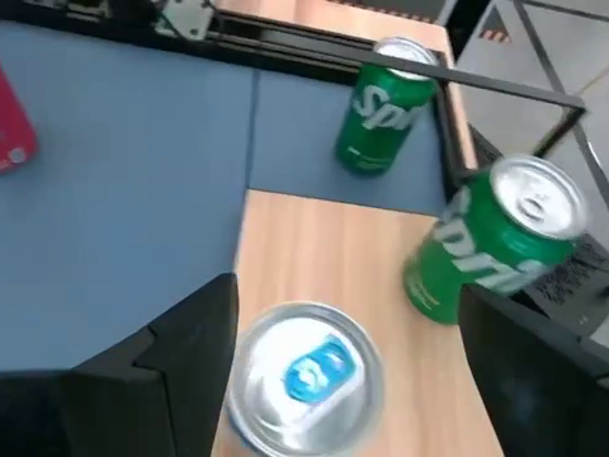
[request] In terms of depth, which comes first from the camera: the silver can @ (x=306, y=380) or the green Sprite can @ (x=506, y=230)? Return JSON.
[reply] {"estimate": "silver can"}
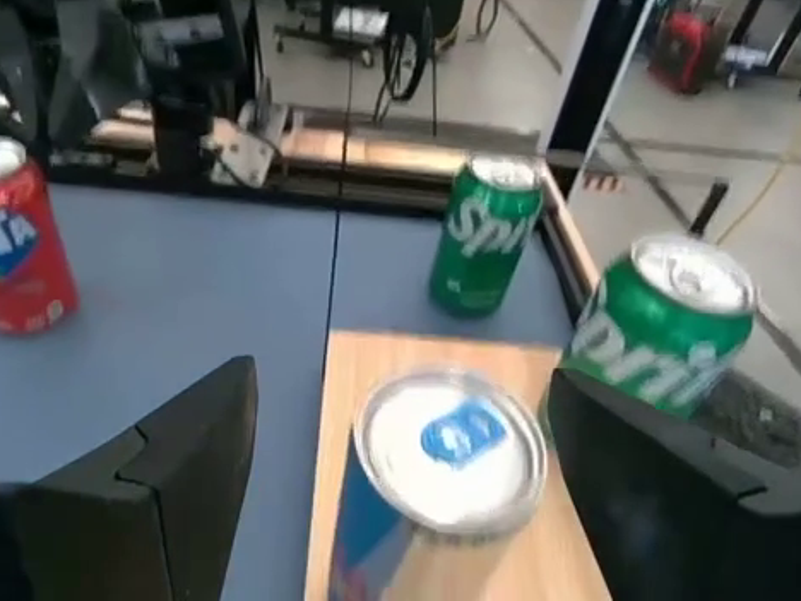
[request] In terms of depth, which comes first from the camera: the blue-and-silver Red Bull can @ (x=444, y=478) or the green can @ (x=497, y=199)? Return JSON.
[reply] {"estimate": "blue-and-silver Red Bull can"}
